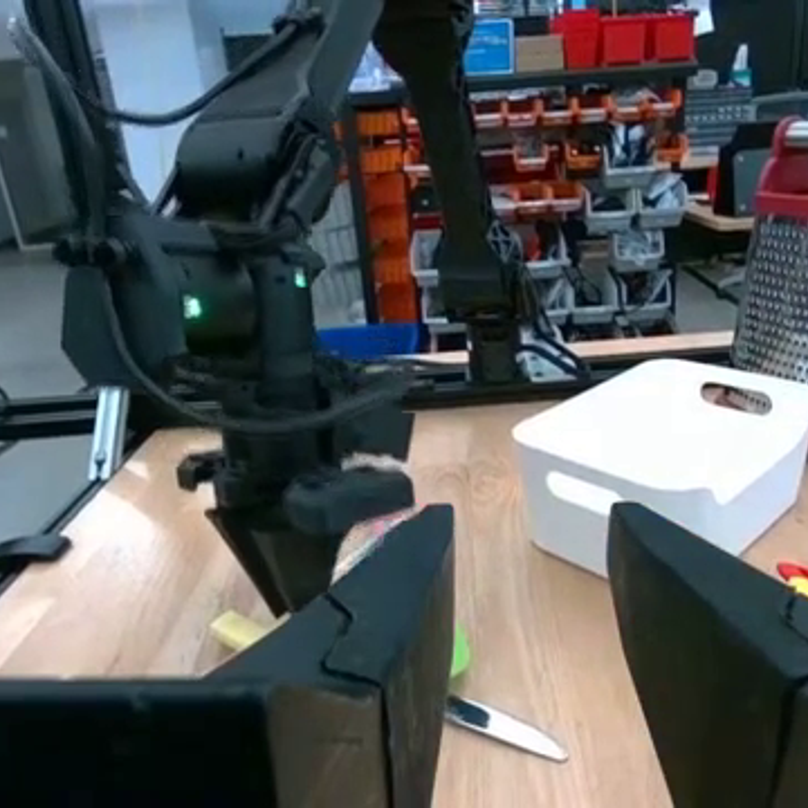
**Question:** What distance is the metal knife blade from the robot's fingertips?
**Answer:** 282 millimeters

